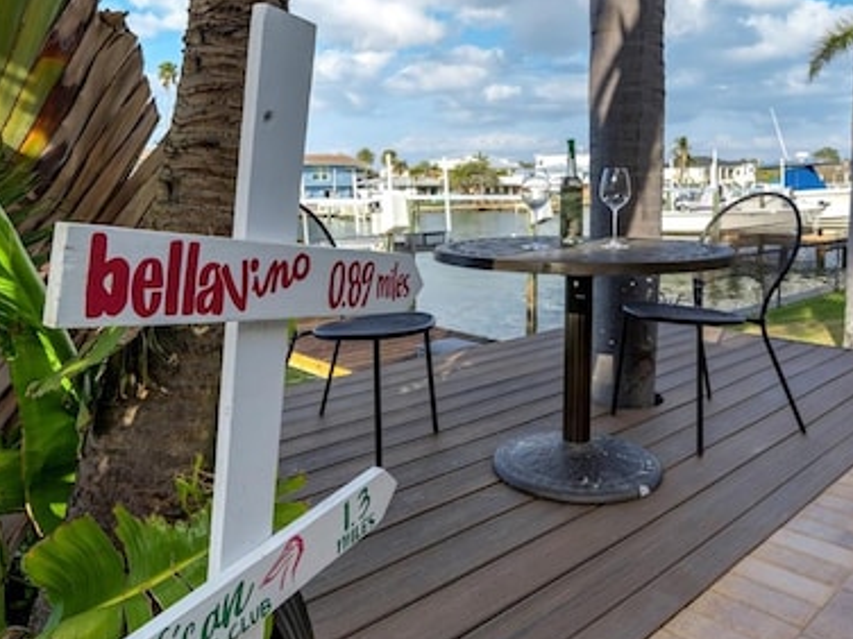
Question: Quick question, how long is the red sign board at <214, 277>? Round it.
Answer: About 52 cm.

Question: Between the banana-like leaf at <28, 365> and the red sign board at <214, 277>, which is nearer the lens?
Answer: It looks like the red sign board is nearer.

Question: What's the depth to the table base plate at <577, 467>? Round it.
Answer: Around 267 cm.

